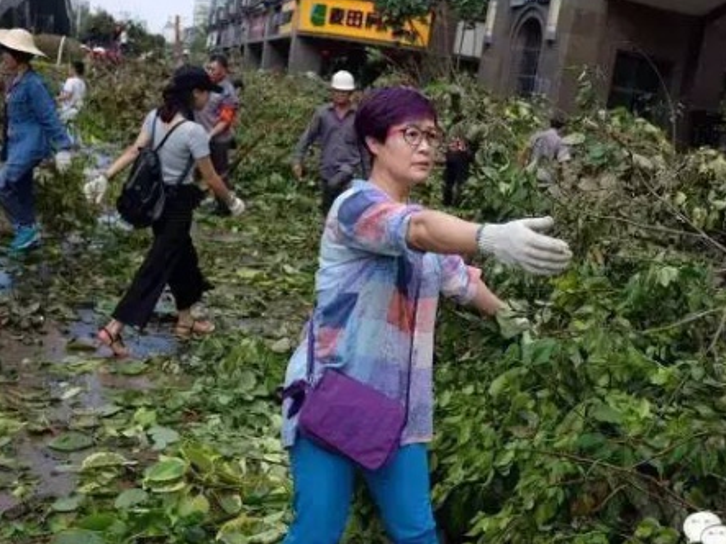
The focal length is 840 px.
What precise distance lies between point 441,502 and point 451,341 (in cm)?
92

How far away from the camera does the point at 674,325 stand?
9.36 feet

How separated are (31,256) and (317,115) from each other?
9.10 feet

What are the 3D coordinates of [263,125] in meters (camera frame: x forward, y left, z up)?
(13.08, 1.54, 2.27)

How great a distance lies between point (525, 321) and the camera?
3024 millimetres

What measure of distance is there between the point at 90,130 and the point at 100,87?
5.98 ft

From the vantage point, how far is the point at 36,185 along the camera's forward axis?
7689mm

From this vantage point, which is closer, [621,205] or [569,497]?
[569,497]

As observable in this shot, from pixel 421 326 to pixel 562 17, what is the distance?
1582 centimetres

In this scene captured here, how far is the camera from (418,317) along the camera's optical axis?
7.62 ft

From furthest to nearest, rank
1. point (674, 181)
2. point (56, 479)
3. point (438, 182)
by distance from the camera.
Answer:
point (438, 182)
point (674, 181)
point (56, 479)

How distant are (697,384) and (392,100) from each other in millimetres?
1404

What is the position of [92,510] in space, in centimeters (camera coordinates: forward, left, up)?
(346, 108, -95)

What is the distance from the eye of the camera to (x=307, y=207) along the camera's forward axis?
10.1 meters

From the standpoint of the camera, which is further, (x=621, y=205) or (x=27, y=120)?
(x=27, y=120)

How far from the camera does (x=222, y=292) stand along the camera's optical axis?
688cm

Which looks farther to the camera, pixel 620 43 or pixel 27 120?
pixel 620 43

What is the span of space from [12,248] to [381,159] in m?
5.66

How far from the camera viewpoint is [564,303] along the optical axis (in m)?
3.44

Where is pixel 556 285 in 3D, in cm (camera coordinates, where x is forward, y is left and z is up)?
(355, -82, -6)

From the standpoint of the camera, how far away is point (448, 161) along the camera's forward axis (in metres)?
9.28

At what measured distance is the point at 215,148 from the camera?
9.58 metres

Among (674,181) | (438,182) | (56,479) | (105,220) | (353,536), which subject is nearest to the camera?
(353,536)
